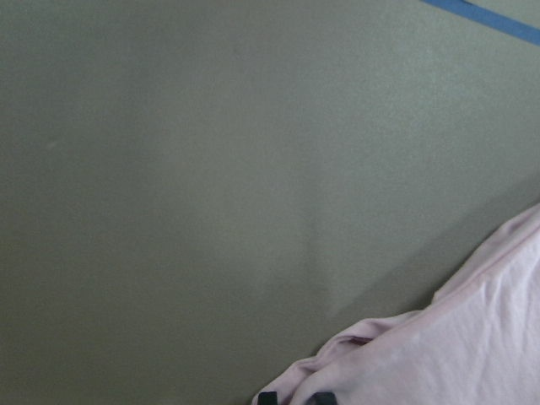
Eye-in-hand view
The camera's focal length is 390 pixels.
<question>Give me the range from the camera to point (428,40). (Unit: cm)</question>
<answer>20.0</answer>
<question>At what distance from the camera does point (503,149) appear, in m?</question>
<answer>0.195</answer>
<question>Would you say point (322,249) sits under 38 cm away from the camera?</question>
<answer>yes</answer>
